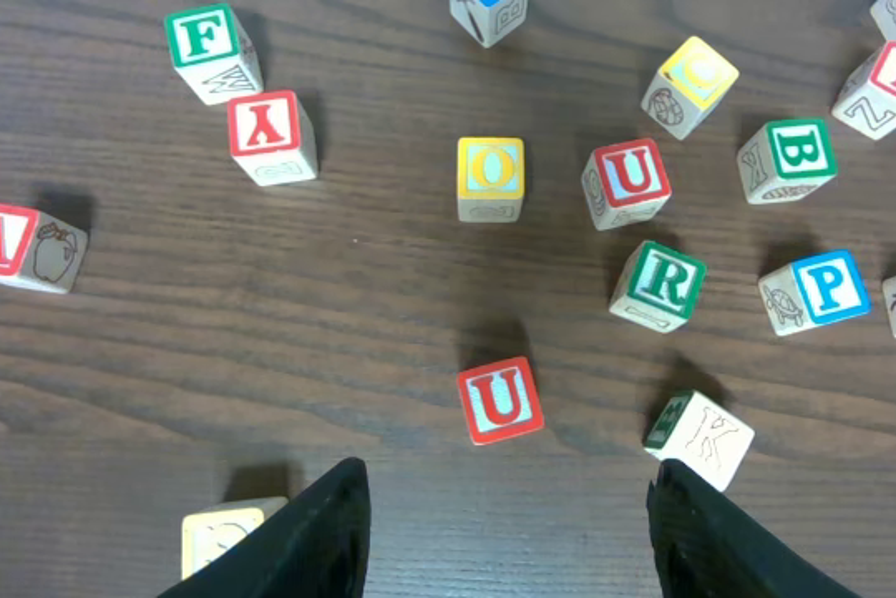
> Would you say the cube at (699, 434) is less than 6 cm from the gripper's fingertips? Yes or no?
no
> Would you say the yellow block at (490, 155) is less than 10 cm from the gripper's fingertips? Yes or no?
no
